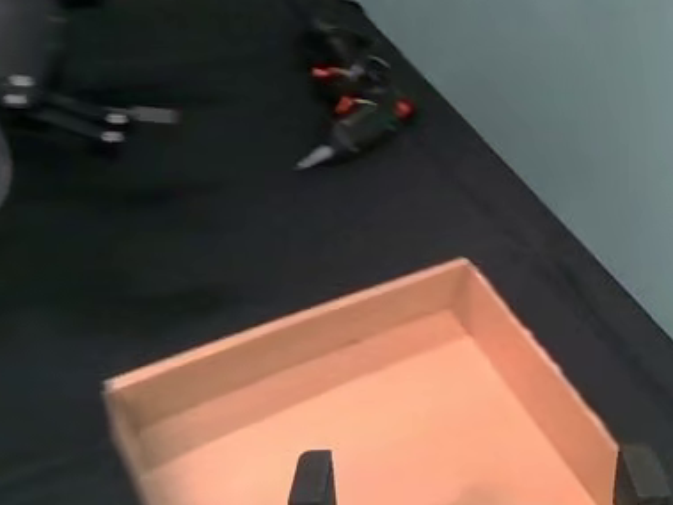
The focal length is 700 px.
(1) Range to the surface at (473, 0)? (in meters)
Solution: It's about 0.897 m away.
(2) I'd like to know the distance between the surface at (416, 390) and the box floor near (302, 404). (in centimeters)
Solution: My estimate is 6.3 cm.
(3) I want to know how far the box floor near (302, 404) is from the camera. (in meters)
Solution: About 0.364 m.
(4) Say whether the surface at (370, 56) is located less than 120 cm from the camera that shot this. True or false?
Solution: true
